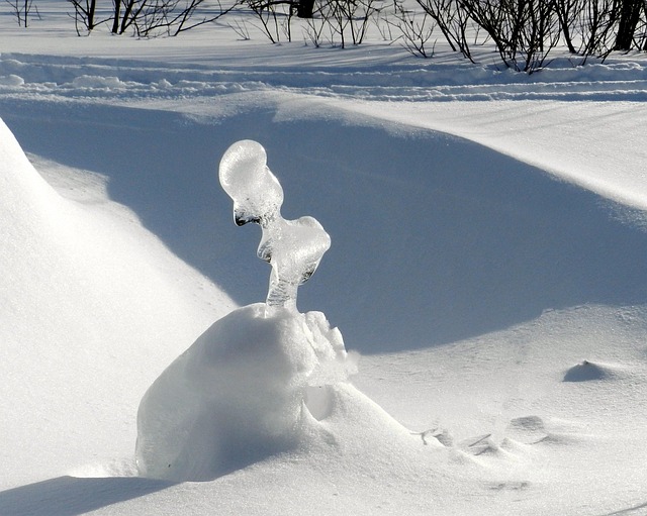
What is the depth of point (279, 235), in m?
3.997
